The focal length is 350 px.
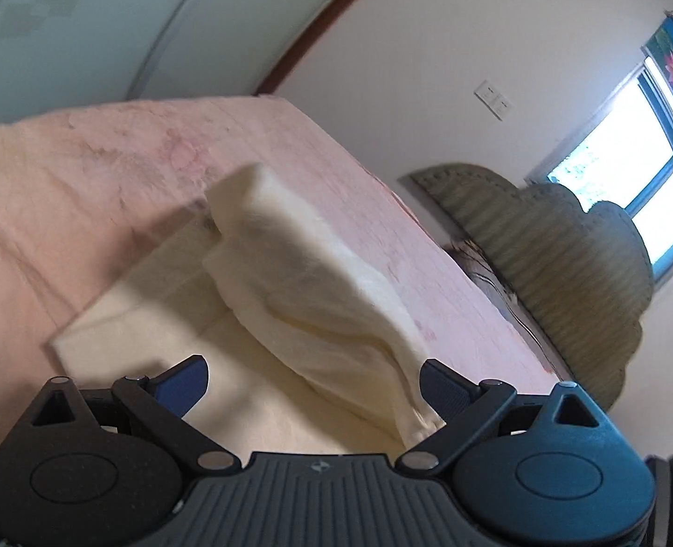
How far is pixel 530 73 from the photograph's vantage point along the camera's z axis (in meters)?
1.266

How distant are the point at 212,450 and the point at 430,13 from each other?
1.777 meters

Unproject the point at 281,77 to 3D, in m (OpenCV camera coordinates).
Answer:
(-0.252, -0.949, 1.483)

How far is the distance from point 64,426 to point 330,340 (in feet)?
0.555

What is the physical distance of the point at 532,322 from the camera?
167.0 cm

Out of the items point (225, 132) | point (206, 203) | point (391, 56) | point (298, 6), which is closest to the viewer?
point (206, 203)

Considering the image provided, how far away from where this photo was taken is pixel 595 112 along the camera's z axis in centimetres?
125.8

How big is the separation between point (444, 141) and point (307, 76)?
2.372 feet

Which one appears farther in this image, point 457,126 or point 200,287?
point 457,126

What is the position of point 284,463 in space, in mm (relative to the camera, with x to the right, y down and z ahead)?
(-10, 37, 61)

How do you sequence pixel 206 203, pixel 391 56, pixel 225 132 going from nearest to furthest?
pixel 206 203 → pixel 225 132 → pixel 391 56

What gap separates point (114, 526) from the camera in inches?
1.42

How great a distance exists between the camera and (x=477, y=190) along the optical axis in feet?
4.958

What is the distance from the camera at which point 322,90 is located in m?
1.507

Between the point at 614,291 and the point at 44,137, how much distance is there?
7.385 feet

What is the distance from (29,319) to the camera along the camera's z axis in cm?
12.7

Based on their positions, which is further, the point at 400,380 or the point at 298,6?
the point at 298,6

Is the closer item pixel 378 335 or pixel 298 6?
pixel 378 335

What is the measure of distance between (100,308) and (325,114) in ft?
5.258

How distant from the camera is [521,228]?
152.6 centimetres

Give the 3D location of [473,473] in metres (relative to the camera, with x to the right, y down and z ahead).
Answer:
(0.027, 0.038, 0.056)

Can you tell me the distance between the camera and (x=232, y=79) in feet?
4.078

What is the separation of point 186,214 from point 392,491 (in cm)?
26.7
